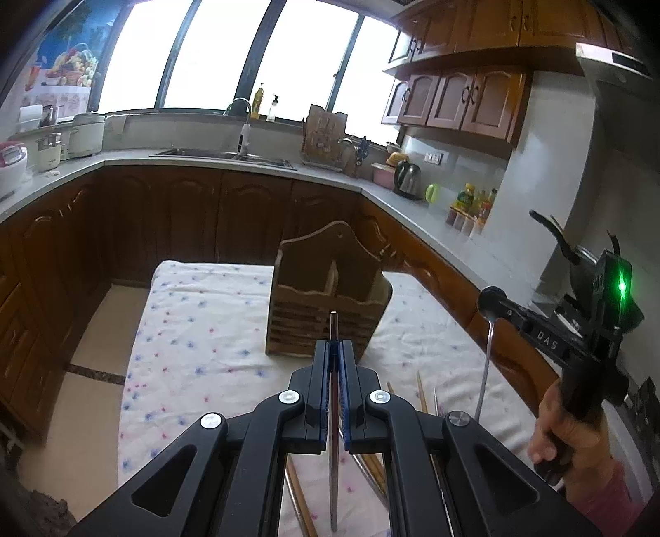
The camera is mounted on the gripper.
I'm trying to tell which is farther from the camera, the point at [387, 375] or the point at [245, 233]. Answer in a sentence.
The point at [245, 233] is farther.
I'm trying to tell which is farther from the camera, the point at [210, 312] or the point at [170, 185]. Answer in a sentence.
The point at [170, 185] is farther.
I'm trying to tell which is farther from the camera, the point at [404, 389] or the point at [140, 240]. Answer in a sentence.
The point at [140, 240] is farther.
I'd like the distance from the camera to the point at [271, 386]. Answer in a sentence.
Its depth is about 301 mm.
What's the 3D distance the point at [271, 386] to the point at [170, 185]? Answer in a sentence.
That's roughly 1142 mm.
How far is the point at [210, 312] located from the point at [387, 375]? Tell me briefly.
Looks like 288 mm.
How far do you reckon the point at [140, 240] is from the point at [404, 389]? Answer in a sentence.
I'd say 1396 mm.
